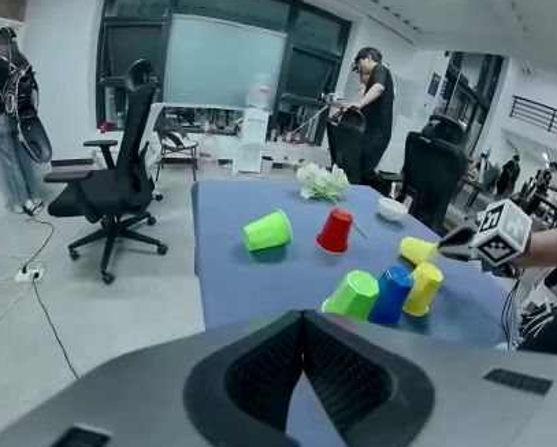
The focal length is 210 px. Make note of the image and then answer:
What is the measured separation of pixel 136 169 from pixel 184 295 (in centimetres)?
74.4

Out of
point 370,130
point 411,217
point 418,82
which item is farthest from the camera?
point 418,82

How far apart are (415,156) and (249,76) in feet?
8.782

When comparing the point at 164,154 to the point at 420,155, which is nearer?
the point at 420,155

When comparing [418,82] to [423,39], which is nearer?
[423,39]

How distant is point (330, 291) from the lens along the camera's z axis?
34.2cm

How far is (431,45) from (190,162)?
435.2cm

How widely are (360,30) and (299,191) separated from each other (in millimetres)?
3447

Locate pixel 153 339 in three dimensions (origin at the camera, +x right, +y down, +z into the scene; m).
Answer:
(-0.604, 0.558, 0.861)

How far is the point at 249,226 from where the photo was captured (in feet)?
1.254

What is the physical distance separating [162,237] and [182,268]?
1.163 ft

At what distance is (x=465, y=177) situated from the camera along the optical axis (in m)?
2.427

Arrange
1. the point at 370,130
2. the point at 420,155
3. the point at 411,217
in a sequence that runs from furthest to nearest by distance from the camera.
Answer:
the point at 370,130 → the point at 420,155 → the point at 411,217

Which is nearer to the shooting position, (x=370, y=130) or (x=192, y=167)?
(x=370, y=130)

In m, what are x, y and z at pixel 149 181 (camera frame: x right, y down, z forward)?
(-0.785, -0.244, 1.145)

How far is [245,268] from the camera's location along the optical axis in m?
0.360

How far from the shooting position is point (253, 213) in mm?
519

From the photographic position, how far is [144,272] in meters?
1.168

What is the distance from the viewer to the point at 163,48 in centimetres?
205.6

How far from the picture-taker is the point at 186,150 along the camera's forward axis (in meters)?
2.236

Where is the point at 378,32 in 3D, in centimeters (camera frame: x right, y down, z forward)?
(154.3, -307.0, 230.2)

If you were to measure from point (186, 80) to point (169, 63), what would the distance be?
0.342m

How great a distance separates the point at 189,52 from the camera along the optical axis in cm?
221.4
